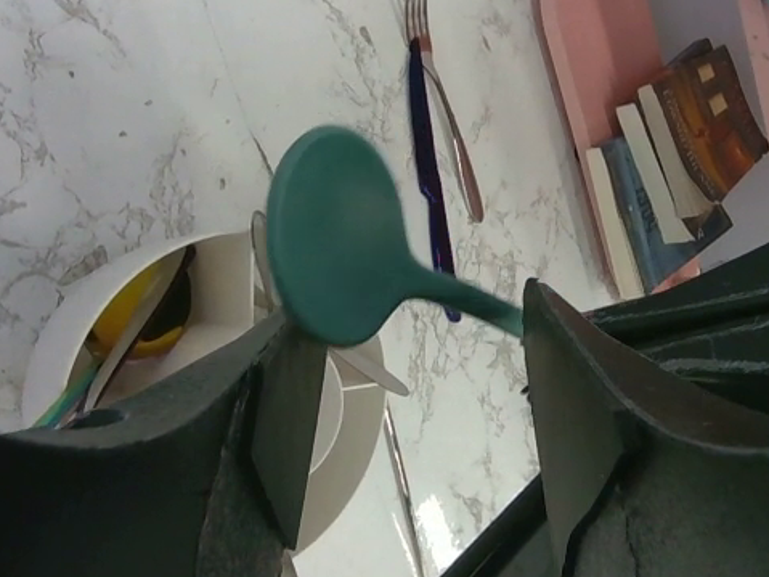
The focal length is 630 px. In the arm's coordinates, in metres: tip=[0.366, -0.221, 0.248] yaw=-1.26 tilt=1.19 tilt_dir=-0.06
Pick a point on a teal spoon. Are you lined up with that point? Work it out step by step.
Teal spoon: at (344, 267)
Going straight down, the gripper lands at: (423, 296)
Gap right in the image ≈ -0.031 m
Gap up in the image ≈ 0.005 m
Image right, in the arm's axes = (cos(yaw), sin(yaw)) = (cos(-1.26), sin(-1.26)) = (0.306, -0.952)
Image up, in the arm's axes = (-sin(yaw), cos(yaw)) = (0.952, 0.306)
Move = gap right × image right + gap up × image up = -0.031 × (0.306, -0.952) + 0.005 × (0.952, 0.306) = (-0.005, 0.031) m
Target = tip + move = (0.366, -0.221) + (-0.005, 0.031) = (0.361, -0.190) m
Distance to move = √((-0.005)² + 0.031²) = 0.031 m
Lined up (within 0.02 m)? 0.031 ≥ 0.02, so no
